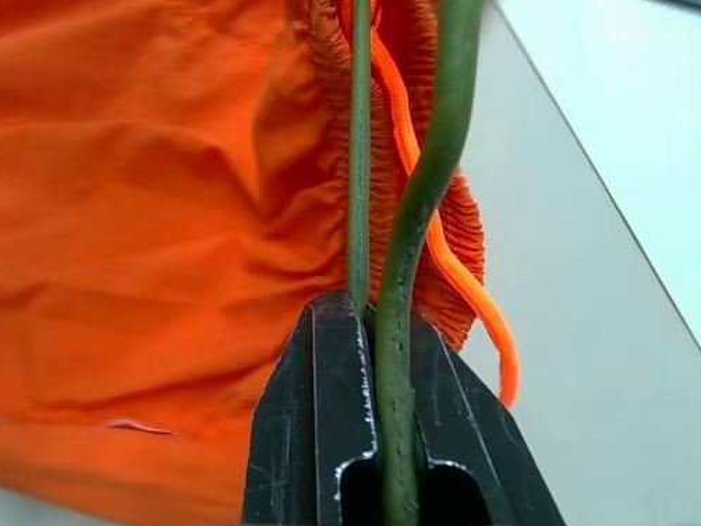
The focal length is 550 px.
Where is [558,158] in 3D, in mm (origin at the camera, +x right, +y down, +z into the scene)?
(118, -60, 325)

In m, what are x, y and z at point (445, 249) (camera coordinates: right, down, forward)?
(0.017, -0.003, 0.099)

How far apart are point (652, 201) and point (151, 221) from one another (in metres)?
0.283

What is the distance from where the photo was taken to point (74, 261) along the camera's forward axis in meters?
0.204

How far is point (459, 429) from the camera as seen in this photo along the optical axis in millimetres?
64

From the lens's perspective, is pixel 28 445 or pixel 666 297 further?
pixel 666 297

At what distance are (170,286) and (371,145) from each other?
0.435ft

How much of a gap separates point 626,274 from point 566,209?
0.047m

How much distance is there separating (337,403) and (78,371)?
0.522 ft

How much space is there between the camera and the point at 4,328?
0.190 m

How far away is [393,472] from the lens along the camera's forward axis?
62 mm

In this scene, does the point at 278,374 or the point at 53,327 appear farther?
the point at 53,327

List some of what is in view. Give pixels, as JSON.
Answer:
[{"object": "thin olive-green wire hanger", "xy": [436, 151]}]

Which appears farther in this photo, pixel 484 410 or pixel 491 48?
pixel 491 48

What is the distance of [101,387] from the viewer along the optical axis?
19.0cm

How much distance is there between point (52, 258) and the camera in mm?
202

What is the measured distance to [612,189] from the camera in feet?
1.080

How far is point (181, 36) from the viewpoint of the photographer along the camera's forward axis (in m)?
0.256
